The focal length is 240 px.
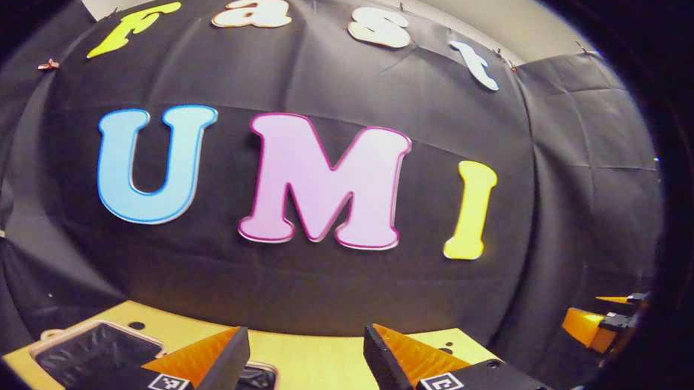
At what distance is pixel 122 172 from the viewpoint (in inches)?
13.62

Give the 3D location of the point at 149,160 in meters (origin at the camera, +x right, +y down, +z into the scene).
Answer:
(-0.401, -0.098, 0.370)

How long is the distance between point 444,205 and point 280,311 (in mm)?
496

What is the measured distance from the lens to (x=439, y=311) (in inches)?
23.56

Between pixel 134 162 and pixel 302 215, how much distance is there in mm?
398

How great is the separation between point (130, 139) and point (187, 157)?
0.165 m

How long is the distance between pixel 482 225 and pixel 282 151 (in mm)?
578

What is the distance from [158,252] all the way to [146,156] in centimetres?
25.3

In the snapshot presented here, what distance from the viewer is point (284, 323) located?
0.484 metres

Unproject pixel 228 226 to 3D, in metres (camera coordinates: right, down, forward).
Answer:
(-0.237, 0.070, 0.433)

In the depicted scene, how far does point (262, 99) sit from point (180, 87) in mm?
195

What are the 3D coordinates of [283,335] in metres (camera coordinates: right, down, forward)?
(-0.149, 0.401, 0.491)

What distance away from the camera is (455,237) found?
1.902ft

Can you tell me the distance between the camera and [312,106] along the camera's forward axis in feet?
1.561

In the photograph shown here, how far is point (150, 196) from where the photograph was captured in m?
0.373

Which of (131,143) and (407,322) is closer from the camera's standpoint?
(131,143)

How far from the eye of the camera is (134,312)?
36.8cm

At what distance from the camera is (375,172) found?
517mm

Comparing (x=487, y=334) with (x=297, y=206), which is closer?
(x=297, y=206)

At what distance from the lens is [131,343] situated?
0.712 ft

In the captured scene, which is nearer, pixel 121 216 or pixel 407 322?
pixel 121 216
